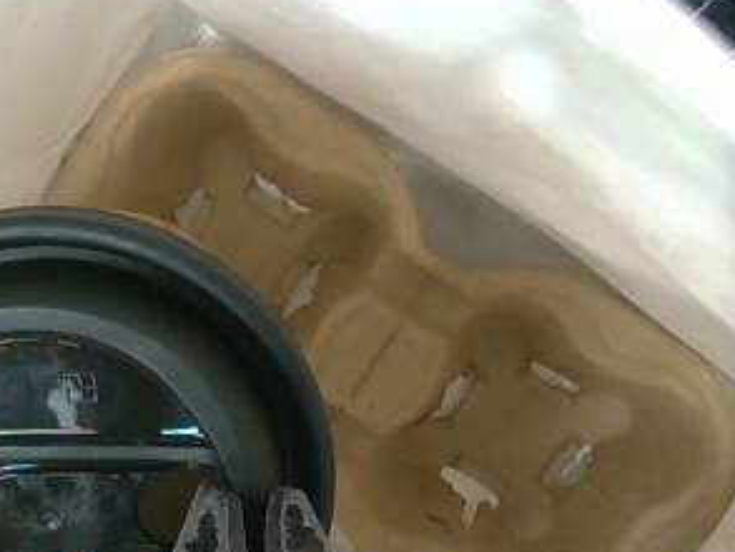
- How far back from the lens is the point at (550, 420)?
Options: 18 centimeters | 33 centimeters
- 33 centimeters
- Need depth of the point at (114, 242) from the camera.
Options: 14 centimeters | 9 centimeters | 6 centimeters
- 14 centimeters
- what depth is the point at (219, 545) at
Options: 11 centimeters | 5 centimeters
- 11 centimeters
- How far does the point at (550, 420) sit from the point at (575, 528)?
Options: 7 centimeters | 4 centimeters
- 4 centimeters
